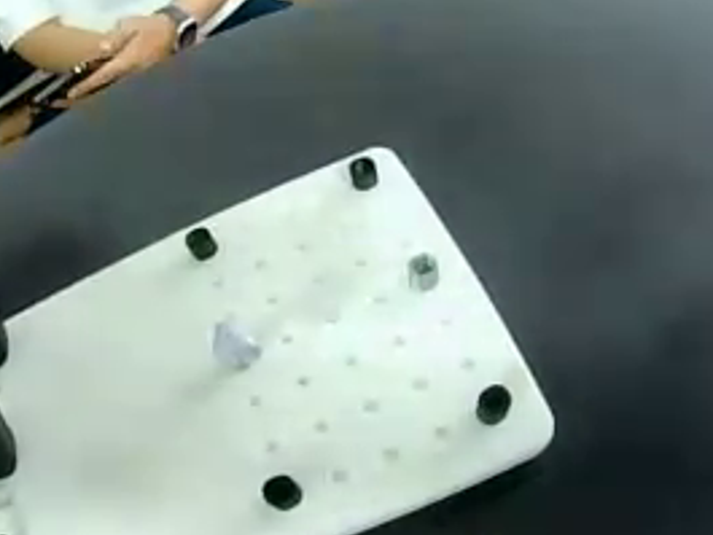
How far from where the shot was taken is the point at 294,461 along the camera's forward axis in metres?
0.196

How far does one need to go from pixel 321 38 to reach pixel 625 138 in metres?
0.194

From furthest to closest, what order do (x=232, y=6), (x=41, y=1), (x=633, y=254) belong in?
(x=232, y=6) → (x=41, y=1) → (x=633, y=254)

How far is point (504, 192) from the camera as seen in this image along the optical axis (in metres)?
0.259

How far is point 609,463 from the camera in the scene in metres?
0.185

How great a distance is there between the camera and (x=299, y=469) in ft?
0.637

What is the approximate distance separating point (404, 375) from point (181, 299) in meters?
0.104

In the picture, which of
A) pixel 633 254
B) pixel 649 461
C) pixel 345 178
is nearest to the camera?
pixel 649 461

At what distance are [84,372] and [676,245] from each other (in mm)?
273

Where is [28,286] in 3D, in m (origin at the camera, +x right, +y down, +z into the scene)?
(-0.178, 0.004, 0.277)

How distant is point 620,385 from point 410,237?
0.105 m

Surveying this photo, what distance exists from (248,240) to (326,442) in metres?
0.102

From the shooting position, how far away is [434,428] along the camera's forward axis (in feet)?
0.643

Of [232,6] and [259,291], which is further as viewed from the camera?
[232,6]

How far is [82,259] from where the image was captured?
0.917 ft

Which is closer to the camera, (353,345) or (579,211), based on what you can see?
(353,345)

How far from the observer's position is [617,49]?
0.312m

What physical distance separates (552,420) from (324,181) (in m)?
0.147

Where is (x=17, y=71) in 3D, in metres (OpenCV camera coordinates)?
(-1.100, -0.738, 1.629)

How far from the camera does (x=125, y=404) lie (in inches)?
8.59

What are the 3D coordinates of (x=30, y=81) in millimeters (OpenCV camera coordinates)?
(-1065, -699, 1668)

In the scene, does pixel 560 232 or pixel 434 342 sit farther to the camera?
pixel 560 232

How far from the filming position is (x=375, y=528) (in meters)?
0.184
